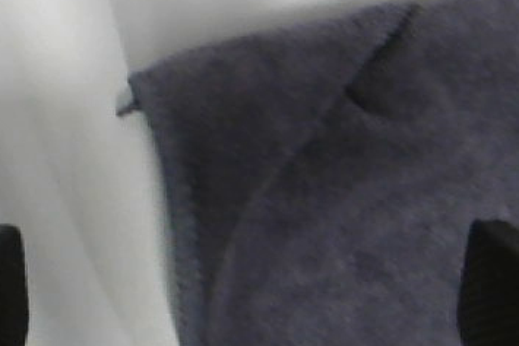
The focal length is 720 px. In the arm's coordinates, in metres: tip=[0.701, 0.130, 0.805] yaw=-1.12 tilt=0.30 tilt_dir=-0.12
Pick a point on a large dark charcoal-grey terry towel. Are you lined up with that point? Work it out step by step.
Large dark charcoal-grey terry towel: at (336, 154)
Where the gripper would land: (190, 170)
Error right in the image ~ 0.042 m
Error up in the image ~ 0.003 m
Image right, in the arm's axes = (cos(yaw), sin(yaw)) = (cos(-1.12), sin(-1.12)) = (0.436, -0.900)
Image up, in the arm's axes = (-sin(yaw), cos(yaw)) = (0.900, 0.436)
Move = error right * image right + error up * image up = 0.042 * (0.436, -0.900) + 0.003 * (0.900, 0.436) = (0.021, -0.036) m
Goal = tip + move = (0.701, 0.130) + (0.021, -0.036) = (0.722, 0.094) m
Length of the move = sqrt(0.021**2 + (-0.036)**2) = 0.042 m
Lined up (within 0.02 m)? 0.042 >= 0.02, so no
